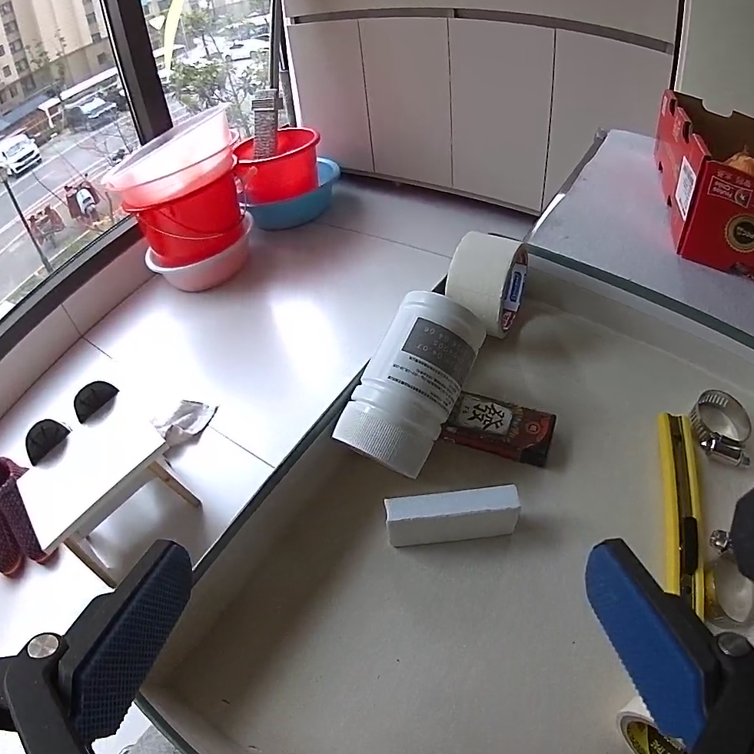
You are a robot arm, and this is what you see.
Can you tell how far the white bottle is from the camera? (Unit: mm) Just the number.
174
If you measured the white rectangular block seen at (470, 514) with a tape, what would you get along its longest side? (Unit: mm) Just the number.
48
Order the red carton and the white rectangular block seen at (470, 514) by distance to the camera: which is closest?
white rectangular block
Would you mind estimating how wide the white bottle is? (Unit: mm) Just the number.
36
